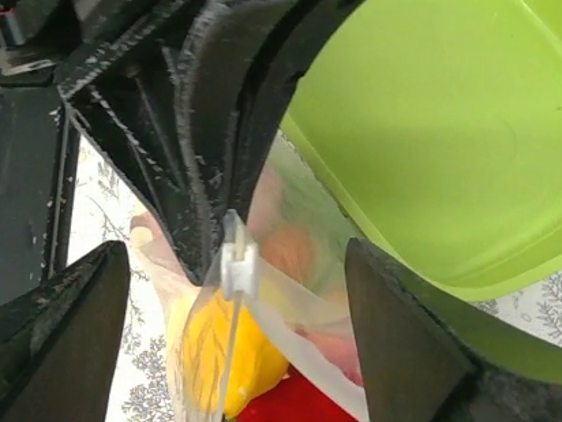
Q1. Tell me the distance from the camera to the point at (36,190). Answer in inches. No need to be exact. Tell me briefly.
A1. Maybe 18 inches.

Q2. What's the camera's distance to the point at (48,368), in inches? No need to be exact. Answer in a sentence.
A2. The camera is 3 inches from the point at (48,368).

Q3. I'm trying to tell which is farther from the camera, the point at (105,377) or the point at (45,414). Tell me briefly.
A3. The point at (105,377), by depth.

